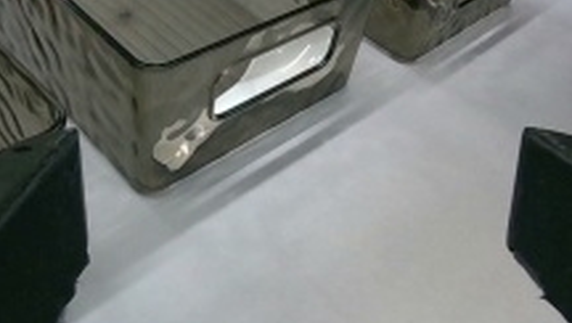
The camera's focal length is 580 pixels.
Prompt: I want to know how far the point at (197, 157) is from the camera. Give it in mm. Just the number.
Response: 272

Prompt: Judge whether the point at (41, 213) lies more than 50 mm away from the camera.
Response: Yes

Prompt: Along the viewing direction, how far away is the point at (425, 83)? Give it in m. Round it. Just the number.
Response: 0.36

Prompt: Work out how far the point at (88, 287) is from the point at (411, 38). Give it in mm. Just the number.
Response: 244

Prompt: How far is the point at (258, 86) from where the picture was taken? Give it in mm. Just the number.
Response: 307

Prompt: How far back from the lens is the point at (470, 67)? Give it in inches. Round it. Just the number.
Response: 15

